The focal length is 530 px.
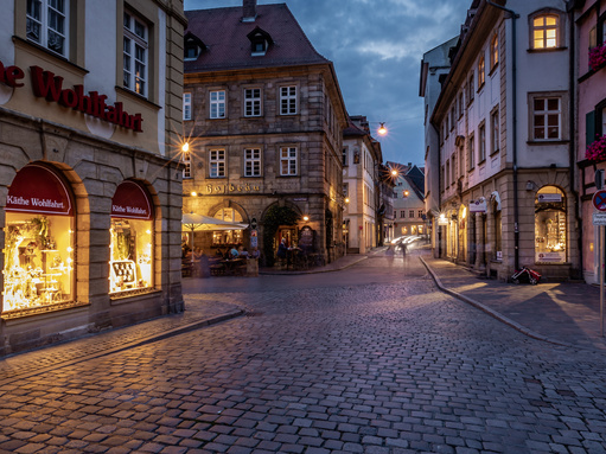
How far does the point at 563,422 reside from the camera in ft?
16.1

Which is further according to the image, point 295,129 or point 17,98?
point 295,129

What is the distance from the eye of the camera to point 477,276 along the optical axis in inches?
875

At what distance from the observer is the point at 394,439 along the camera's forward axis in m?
4.49

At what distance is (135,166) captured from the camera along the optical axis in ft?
36.7

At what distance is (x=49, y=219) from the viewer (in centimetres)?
949

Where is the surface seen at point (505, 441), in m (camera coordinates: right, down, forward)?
(1.70, 1.80, 4.43)

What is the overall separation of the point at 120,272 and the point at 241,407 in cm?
684

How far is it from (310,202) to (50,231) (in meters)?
21.0

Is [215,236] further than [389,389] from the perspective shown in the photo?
Yes

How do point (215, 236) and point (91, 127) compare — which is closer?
point (91, 127)

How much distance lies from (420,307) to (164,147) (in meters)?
7.41

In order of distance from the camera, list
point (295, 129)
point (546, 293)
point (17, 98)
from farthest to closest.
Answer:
1. point (295, 129)
2. point (546, 293)
3. point (17, 98)

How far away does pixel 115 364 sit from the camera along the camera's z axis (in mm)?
7411

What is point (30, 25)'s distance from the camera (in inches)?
341

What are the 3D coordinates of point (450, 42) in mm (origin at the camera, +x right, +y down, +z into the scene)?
(10975, -13806, 39525)

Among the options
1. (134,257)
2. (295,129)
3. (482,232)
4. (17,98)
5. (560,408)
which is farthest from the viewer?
(295,129)

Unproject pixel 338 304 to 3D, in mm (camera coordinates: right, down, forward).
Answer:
(957, 2073, 14255)

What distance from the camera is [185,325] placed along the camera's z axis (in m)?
10.5

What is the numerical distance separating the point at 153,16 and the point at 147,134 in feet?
8.84

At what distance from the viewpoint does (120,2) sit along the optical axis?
35.1 feet

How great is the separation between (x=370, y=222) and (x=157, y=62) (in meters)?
48.5

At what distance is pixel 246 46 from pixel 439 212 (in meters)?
18.5
